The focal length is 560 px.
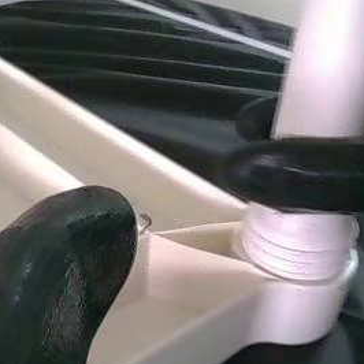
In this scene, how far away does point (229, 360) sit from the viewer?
0.245 metres

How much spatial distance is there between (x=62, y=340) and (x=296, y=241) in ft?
0.563

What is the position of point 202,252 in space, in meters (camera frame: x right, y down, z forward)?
(0.009, 0.032, 0.249)

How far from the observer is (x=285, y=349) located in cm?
25.2

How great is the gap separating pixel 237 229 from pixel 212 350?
0.186ft

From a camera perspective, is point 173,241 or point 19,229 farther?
point 173,241

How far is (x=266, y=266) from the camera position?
24.0 cm

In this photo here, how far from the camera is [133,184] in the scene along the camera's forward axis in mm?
316

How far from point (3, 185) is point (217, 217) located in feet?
0.377

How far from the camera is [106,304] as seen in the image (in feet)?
0.304

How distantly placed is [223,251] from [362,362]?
81 millimetres

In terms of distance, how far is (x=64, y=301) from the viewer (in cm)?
7.2

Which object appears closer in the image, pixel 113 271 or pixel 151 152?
pixel 113 271

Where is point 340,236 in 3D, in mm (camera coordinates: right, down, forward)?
(67, 23, 230)

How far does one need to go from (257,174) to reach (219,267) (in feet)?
0.182

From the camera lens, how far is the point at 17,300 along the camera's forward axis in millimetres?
65

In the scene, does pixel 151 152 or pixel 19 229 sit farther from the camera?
pixel 151 152

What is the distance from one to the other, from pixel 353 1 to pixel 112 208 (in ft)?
0.470

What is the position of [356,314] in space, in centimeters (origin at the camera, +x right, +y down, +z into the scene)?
(8.9, 6.7, 27.5)

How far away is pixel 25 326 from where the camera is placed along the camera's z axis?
2.47 inches

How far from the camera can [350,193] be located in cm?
20.0
